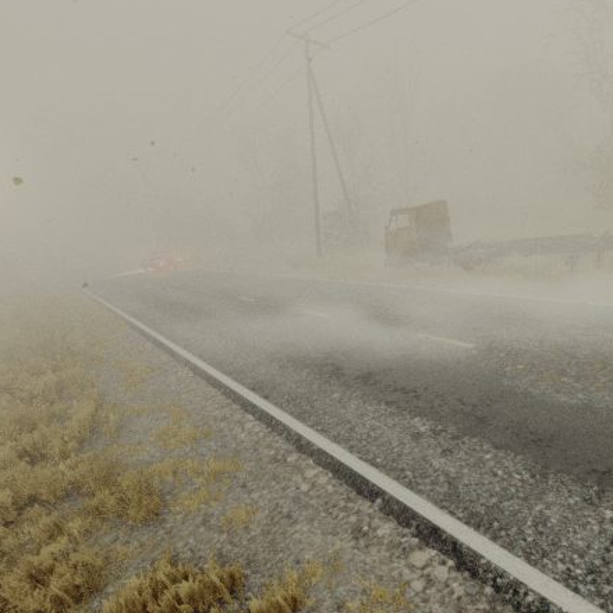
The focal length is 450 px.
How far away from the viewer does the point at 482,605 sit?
3.31 m

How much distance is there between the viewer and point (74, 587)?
14.8 feet

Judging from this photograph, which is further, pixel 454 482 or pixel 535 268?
pixel 535 268

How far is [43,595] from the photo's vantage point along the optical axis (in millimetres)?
4619

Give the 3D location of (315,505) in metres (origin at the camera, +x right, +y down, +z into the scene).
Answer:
(0.12, 2.32, 5.05)

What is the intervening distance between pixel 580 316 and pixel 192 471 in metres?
7.77

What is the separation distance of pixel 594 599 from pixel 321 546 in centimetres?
245

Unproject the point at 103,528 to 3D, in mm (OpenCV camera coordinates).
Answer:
(-2449, 2728, 5536)

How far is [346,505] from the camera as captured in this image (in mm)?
4878

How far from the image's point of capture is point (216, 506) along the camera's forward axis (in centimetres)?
546

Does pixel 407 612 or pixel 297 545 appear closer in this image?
pixel 407 612

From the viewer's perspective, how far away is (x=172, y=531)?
5.18 meters

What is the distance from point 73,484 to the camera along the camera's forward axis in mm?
6804

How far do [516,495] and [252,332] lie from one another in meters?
9.00

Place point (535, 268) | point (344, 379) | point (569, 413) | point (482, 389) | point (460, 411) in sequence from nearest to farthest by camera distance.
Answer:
point (569, 413) → point (460, 411) → point (482, 389) → point (344, 379) → point (535, 268)

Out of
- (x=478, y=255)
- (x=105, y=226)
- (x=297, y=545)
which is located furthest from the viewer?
(x=105, y=226)

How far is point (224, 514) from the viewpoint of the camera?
5.11 metres

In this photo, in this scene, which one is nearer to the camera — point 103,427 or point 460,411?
point 460,411

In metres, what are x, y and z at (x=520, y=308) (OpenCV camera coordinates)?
(4.94, 0.06, 9.84)
